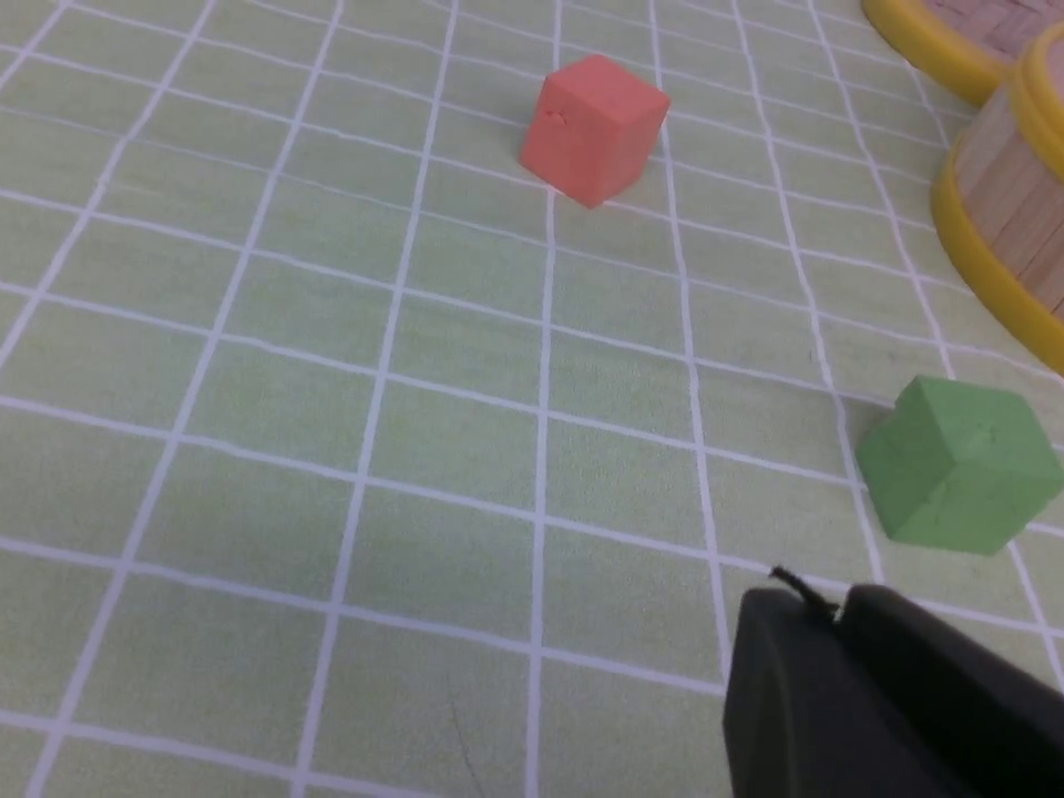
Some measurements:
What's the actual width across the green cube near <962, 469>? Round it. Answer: Just about 2 in.
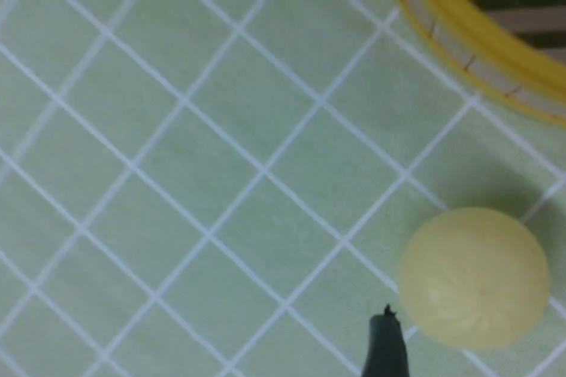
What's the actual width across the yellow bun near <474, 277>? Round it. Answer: Just about 2 in.
